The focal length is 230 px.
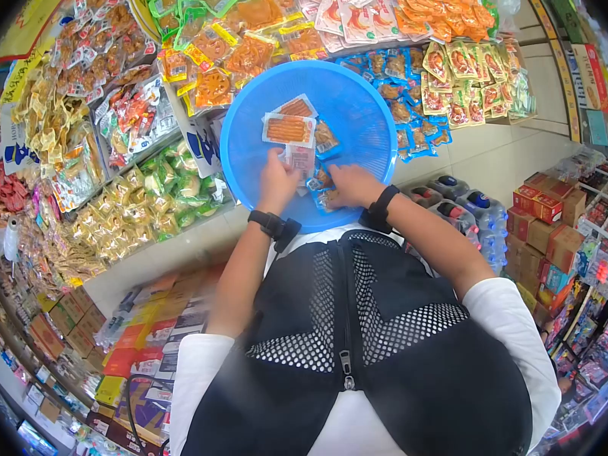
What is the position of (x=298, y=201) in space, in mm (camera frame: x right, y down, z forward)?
(-13, -65, 567)

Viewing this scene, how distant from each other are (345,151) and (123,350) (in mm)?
1427

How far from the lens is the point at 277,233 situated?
44.0 centimetres

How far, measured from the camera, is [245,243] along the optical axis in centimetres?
39.9

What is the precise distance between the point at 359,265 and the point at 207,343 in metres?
0.241

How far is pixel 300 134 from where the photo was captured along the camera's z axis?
1.674 feet

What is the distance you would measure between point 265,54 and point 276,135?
0.644 ft

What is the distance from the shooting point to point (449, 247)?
0.316 m

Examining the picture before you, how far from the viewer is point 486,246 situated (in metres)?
0.902

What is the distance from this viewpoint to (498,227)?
0.843m

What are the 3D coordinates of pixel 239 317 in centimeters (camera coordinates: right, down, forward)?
(-10.3, 14.3, 34.5)

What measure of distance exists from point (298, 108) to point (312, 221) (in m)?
0.268

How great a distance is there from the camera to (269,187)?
0.426m

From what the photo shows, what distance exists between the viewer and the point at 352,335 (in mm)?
225

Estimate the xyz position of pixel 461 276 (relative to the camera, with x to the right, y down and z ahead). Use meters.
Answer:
(0.251, 0.078, 0.306)

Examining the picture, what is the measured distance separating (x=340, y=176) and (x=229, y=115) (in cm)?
25.7

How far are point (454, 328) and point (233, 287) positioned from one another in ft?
1.088

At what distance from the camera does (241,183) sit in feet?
1.743
